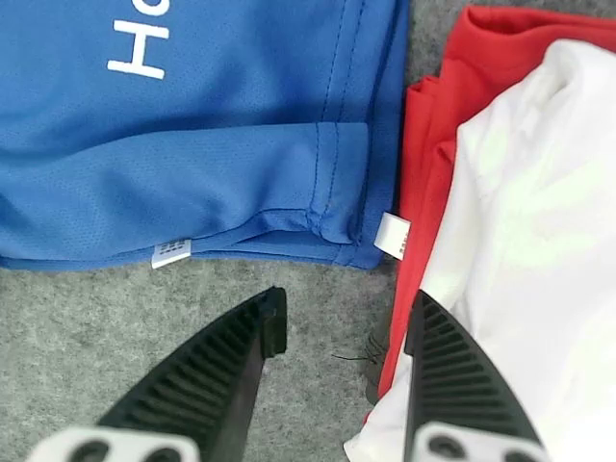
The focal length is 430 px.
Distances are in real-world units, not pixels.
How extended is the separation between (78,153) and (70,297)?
71 mm

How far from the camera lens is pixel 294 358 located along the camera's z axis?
209 mm

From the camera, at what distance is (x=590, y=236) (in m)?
0.109

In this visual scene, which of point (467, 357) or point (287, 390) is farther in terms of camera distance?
point (287, 390)

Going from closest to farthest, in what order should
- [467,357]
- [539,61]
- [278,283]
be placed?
[467,357]
[539,61]
[278,283]

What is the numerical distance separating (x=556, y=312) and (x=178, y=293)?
149 mm

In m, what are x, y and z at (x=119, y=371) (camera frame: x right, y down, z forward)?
(-0.095, 0.067, 0.210)

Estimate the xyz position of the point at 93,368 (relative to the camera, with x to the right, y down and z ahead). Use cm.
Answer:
(-10.7, 6.6, 20.9)

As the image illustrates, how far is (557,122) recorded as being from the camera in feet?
0.364

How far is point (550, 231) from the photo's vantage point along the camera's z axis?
112 mm

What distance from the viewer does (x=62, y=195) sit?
0.555 ft

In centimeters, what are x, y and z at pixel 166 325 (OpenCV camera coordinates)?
(-7.0, 4.4, 20.1)

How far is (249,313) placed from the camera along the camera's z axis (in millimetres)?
117

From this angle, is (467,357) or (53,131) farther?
(53,131)

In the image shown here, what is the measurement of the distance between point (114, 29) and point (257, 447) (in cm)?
20.4

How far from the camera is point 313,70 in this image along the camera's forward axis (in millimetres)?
166

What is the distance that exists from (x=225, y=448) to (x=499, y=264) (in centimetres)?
8.1

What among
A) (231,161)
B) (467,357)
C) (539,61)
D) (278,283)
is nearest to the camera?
(467,357)

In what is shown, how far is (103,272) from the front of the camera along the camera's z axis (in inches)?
7.53

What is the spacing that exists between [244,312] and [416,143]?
9.0 centimetres

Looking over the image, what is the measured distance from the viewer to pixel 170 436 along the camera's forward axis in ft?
0.256

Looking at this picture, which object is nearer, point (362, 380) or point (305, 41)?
point (305, 41)

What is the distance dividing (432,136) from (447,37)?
4.0 cm
